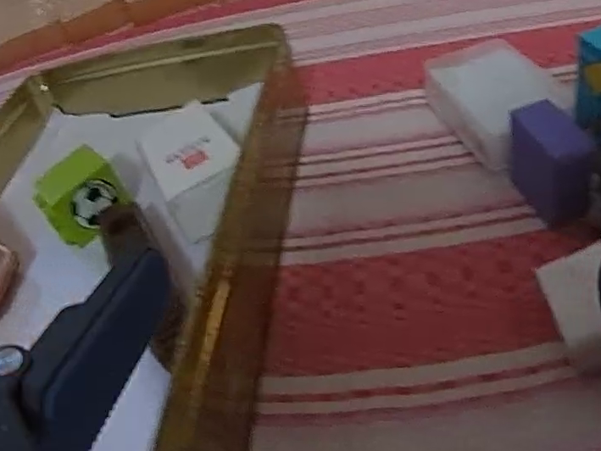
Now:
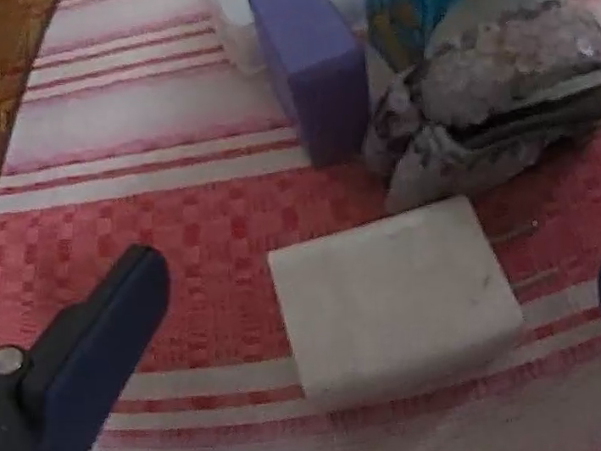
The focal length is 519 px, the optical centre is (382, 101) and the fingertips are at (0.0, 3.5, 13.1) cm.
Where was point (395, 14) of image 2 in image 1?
[598, 127]
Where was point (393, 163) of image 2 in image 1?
out of view
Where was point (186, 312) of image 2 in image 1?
[471, 321]
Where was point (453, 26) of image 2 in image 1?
out of view
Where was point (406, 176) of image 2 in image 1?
out of view
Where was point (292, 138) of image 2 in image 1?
[531, 212]
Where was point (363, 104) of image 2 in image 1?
[586, 183]
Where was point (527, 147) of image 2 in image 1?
out of view
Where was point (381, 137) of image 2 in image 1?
out of view
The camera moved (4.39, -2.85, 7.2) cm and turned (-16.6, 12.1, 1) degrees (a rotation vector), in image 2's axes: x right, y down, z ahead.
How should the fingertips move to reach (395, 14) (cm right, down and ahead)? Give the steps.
Same point in image 1: (598, 127)
Lens distortion: too large to triangulate
Estimated depth ≈ 14.3 cm
Right of the camera = (x - centre x) · depth / focal length = (395 - 382) · 14.3 / 519 = 0.4 cm
Down from the camera = (y - centre y) · depth / focal length = (14 - 101) · 14.3 / 519 = -2.4 cm
Offset = (right, down, depth) - fingertips = (0.4, -2.4, 14.3) - (0.0, 3.5, 13.1) = (0.4, -5.9, 1.2) cm
Would closing now pinch that exact spot? no
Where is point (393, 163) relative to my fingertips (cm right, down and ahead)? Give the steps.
Same point in image 1: out of view, so can't triangulate
Estimated depth ≈ 12.7 cm
Right of the camera = (x - centre x) · depth / focal length = (393 - 382) · 12.7 / 519 = 0.3 cm
Down from the camera = (y - centre y) · depth / focal length = (163 - 101) · 12.7 / 519 = 1.5 cm
Offset = (right, down, depth) - fingertips = (0.3, 1.5, 12.7) - (0.0, 3.5, 13.1) = (0.3, -2.0, -0.4) cm
Would closing now pinch that exact spot? no
